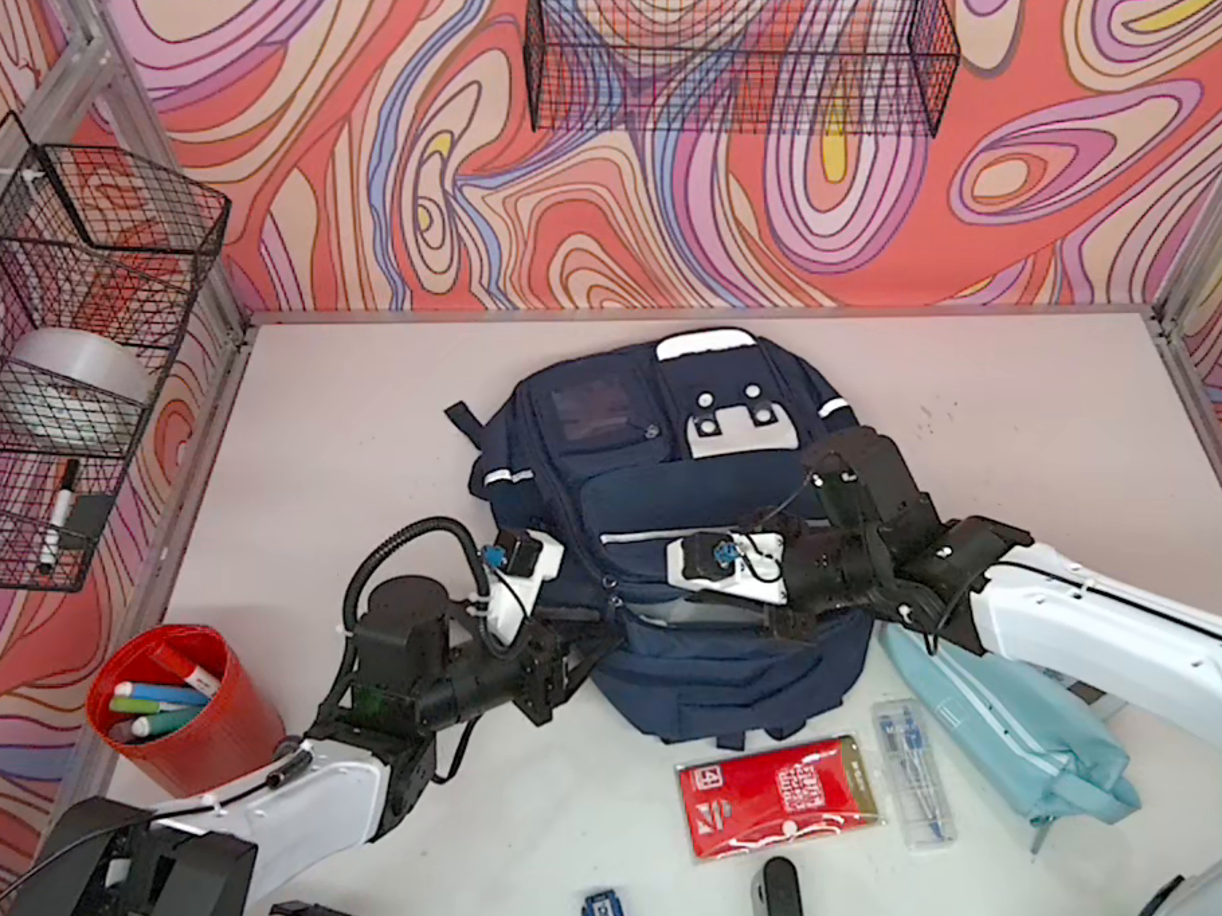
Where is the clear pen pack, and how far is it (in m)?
(904, 736), 0.885 m
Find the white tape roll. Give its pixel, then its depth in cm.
(122, 364), 75.8 cm
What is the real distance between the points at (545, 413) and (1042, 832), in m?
0.60
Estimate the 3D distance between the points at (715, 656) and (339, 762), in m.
0.34
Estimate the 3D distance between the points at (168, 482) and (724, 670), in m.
0.69
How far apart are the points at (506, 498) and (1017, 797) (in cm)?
54.0
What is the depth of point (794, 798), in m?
0.85
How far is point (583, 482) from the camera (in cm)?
93.8
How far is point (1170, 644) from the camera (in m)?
0.52
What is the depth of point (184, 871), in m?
0.44
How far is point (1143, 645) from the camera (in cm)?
52.8
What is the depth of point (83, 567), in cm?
67.9
